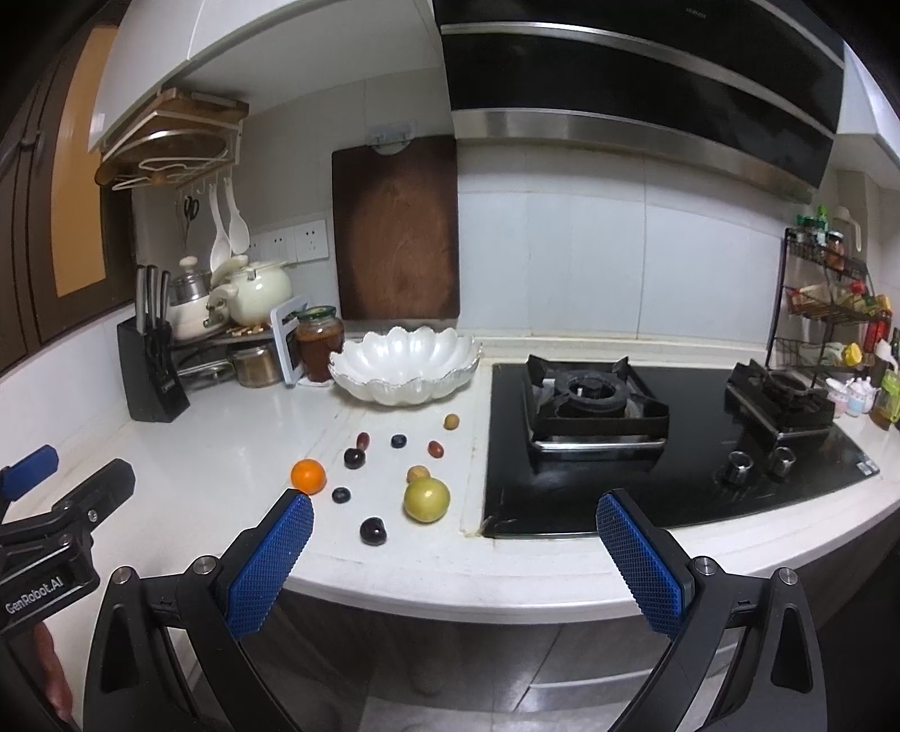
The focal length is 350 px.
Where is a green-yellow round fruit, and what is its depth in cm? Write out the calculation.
Position in the image: (426, 500)
Edge pixels: (404, 493), (448, 507)
Size in pixels = √((448 - 404)² + (507 - 493)²) = 46 px
Actual size ≈ 4.7 cm
Depth = focal length · actual size / size in pixels = 350 · 4.7 / 46 = 35.8 cm
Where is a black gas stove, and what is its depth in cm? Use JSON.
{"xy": [647, 428], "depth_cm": 42.1}
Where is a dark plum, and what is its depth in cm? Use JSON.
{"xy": [371, 530], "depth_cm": 31.8}
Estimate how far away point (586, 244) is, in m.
0.639
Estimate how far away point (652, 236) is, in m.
0.607
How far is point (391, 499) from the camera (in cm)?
38.5
